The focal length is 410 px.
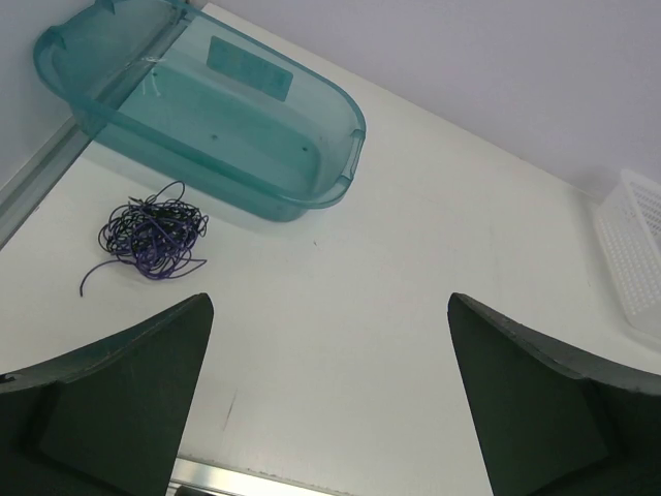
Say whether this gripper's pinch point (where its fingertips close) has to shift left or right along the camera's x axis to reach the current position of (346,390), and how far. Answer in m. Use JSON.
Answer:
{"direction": "right", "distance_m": 0.032}

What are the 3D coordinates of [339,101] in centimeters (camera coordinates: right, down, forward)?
(3.0, -22.8, 57.5)

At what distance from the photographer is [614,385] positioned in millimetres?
63

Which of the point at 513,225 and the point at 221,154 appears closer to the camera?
the point at 221,154

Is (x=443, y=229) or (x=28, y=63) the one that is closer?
(x=28, y=63)

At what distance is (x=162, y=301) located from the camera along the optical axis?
1.364ft

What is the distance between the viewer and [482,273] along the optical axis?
615 millimetres

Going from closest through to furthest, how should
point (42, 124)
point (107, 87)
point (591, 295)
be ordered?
point (42, 124) < point (107, 87) < point (591, 295)

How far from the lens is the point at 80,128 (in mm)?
492

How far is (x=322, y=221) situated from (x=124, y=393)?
46.9cm

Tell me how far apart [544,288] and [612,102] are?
1.258 ft

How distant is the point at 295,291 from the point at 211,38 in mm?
385

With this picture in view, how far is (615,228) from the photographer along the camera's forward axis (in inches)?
30.62

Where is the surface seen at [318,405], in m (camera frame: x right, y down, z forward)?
(0.000, 0.153, 0.420)

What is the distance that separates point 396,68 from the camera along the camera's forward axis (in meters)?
0.757

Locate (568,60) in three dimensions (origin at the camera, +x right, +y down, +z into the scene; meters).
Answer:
(0.438, -0.348, 0.675)

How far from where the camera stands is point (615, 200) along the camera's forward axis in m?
0.792

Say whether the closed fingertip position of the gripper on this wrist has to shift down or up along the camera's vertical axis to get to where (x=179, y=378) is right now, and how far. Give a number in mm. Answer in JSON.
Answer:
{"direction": "down", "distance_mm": 18}

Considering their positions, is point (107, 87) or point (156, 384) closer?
point (156, 384)

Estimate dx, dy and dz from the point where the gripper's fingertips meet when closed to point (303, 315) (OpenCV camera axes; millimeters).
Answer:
(-17, 48, 316)

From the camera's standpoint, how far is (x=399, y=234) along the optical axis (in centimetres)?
59.1

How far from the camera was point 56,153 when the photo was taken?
47.9 cm

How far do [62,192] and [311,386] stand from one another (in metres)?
0.343

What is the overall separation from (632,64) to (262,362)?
779 mm

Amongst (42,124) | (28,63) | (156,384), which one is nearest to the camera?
(156,384)

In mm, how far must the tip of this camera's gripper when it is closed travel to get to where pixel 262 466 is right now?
290

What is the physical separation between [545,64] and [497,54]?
0.288 feet
